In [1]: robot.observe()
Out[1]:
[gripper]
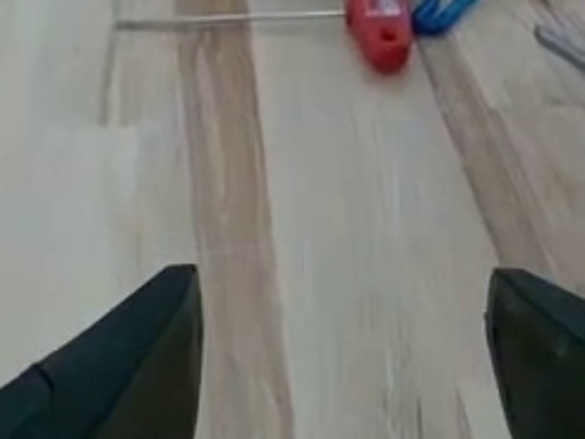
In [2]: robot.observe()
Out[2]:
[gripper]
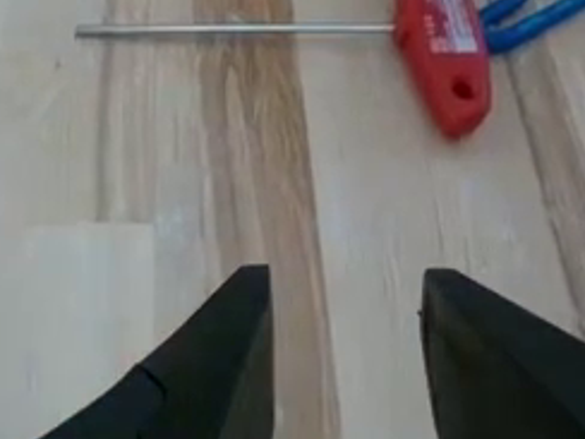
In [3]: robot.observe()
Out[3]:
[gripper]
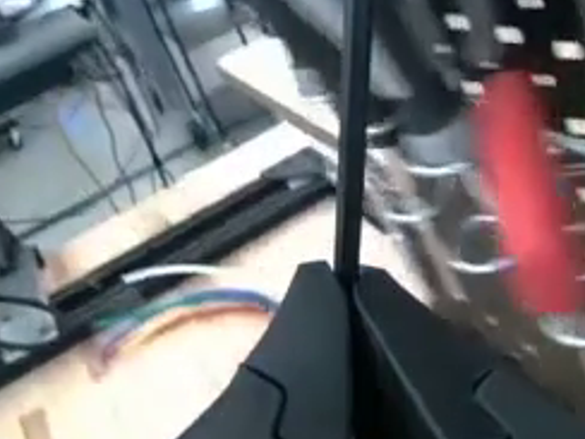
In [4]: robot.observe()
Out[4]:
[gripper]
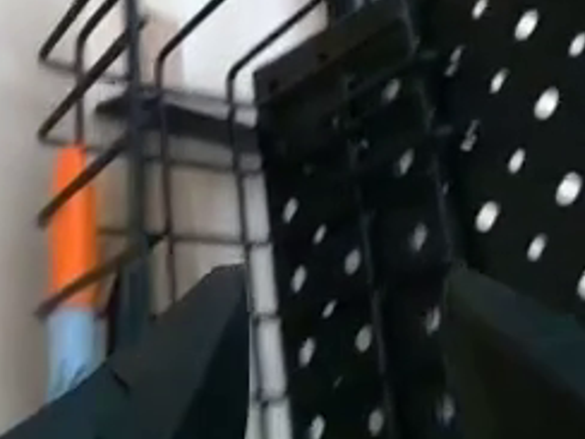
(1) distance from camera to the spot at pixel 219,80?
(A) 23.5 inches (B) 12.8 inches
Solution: B
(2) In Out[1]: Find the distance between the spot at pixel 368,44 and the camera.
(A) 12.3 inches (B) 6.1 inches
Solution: A
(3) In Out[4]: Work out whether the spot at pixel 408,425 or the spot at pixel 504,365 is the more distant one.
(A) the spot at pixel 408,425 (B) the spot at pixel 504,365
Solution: A
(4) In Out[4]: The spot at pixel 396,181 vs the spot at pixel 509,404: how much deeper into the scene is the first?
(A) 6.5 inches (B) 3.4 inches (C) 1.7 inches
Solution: A
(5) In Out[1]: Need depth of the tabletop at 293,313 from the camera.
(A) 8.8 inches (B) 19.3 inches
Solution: A
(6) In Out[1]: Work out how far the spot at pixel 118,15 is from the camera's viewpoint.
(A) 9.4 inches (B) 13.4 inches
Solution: B
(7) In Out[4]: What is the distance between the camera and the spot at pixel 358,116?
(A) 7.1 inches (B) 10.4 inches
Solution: B
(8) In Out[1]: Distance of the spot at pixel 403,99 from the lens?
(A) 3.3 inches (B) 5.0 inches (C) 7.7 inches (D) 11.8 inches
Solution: D
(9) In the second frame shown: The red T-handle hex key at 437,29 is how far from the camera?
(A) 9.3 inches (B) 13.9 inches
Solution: A
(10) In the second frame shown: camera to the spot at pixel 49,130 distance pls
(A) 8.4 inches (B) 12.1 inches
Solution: A
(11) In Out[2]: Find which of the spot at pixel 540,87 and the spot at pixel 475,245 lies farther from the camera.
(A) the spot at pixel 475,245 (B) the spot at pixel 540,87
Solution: B
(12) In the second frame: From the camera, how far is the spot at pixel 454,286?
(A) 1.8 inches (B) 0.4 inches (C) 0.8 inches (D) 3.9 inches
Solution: D
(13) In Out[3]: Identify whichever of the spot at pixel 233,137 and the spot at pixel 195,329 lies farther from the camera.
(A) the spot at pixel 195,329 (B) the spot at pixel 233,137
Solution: B
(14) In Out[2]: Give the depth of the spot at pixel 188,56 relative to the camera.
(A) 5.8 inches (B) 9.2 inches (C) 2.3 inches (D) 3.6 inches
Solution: B
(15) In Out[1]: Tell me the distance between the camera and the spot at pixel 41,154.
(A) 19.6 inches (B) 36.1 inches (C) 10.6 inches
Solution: C
